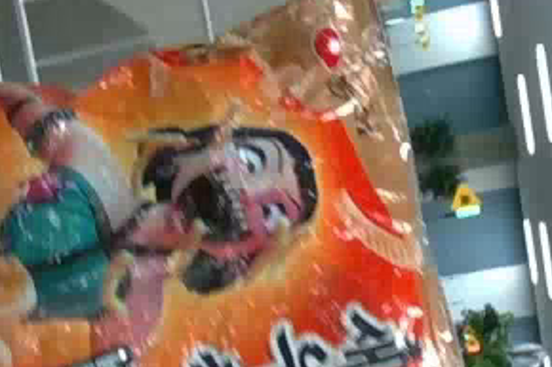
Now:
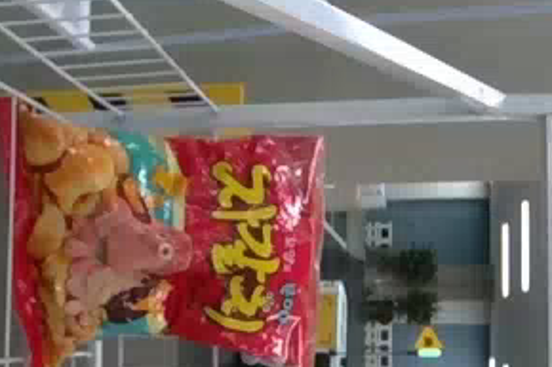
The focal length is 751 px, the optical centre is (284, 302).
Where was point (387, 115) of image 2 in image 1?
out of view
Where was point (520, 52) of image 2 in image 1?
out of view
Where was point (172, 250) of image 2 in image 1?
out of view
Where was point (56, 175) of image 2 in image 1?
out of view
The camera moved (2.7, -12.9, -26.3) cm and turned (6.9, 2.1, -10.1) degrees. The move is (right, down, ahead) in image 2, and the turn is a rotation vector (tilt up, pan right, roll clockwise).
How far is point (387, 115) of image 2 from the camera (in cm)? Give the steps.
Match in image 1: out of view, so can't triangulate
Depth by eye ≈ 54.5 cm
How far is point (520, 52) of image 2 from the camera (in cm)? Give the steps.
Match in image 1: out of view, so can't triangulate
Depth by eye ≈ 149.7 cm
